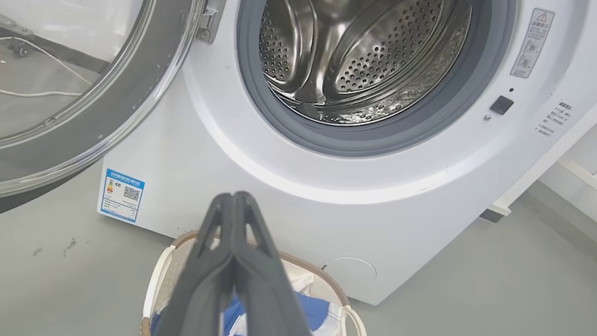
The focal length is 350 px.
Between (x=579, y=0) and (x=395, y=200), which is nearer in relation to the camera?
(x=579, y=0)

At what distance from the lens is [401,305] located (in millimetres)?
823

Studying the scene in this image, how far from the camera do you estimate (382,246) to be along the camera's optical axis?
0.64 metres

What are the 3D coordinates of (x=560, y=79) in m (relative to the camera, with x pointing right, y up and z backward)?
(0.327, 0.111, -0.471)

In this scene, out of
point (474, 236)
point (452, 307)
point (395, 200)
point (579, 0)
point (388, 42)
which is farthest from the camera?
point (474, 236)

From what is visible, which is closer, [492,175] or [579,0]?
[579,0]

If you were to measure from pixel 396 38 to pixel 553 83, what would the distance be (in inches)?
14.08

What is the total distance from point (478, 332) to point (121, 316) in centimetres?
81.4

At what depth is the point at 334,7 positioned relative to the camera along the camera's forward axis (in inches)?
30.67

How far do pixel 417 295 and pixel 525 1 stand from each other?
0.67 m

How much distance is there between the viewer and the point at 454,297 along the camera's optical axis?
0.93 m

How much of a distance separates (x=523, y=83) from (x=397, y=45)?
0.33 m

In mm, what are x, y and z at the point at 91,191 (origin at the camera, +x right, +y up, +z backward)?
(-433, -48, -664)

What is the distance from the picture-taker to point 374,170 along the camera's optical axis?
0.57m

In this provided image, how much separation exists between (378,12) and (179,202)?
1.873 ft

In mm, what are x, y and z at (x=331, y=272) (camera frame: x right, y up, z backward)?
(62, -207, -684)

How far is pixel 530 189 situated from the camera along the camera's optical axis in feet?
5.53

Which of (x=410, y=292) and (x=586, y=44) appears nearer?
(x=586, y=44)

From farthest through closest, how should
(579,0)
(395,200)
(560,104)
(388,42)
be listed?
(388,42)
(395,200)
(560,104)
(579,0)

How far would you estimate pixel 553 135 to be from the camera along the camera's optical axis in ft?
1.68

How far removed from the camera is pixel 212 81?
481mm

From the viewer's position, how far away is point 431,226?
0.61m

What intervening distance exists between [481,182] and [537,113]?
0.12m
